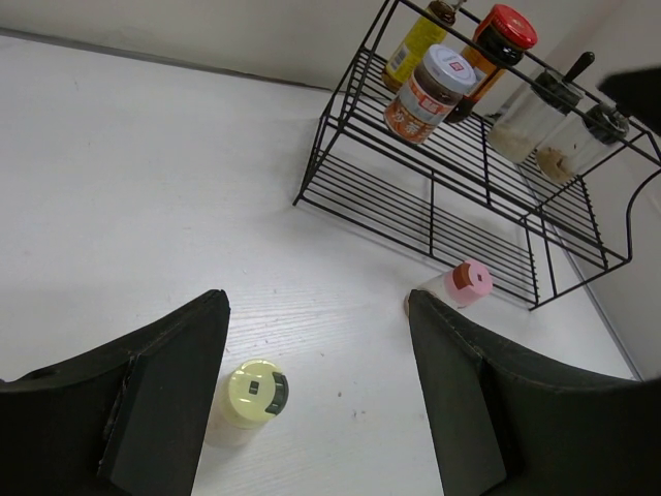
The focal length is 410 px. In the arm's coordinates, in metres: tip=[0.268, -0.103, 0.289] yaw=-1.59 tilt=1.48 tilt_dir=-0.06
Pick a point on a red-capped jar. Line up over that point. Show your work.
Red-capped jar: pixel (506, 33)
Where the gripper would land: (196, 428)
Gap right in the picture ≈ 0.223 m
Gap up in the picture ≈ 0.381 m
Picture right, in the arm's axes = (cos(yaw), sin(yaw)) = (cos(-1.59), sin(-1.59)) = (-0.019, -1.000)
Picture up, in the arm's axes = (-sin(yaw), cos(yaw)) = (1.000, -0.019)
Move = gap right × picture right + gap up × picture up = 0.223 × (-0.019, -1.000) + 0.381 × (1.000, -0.019) = (0.377, -0.230) m
Goal = tip + move = (0.268, -0.103) + (0.377, -0.230) = (0.645, -0.333) m
Distance to move = √(0.377² + (-0.230)²) = 0.442 m
Lined up before the move (within 0.02 m)? 0.442 ≥ 0.02, so no
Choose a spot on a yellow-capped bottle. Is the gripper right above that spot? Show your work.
Yellow-capped bottle: pixel (426, 33)
Where the gripper would land: (196, 428)
Gap right in the picture ≈ 0.150 m
Gap up in the picture ≈ 0.401 m
Picture right, in the arm's axes = (cos(yaw), sin(yaw)) = (cos(-1.59), sin(-1.59)) = (-0.019, -1.000)
Picture up, in the arm's axes = (-sin(yaw), cos(yaw)) = (1.000, -0.019)
Move = gap right × picture right + gap up × picture up = 0.150 × (-0.019, -1.000) + 0.401 × (1.000, -0.019) = (0.398, -0.158) m
Goal = tip + move = (0.268, -0.103) + (0.398, -0.158) = (0.666, -0.261) m
Distance to move = √(0.398² + (-0.158)²) = 0.428 m
Lined up (within 0.02 m)? 0.428 ≥ 0.02, so no
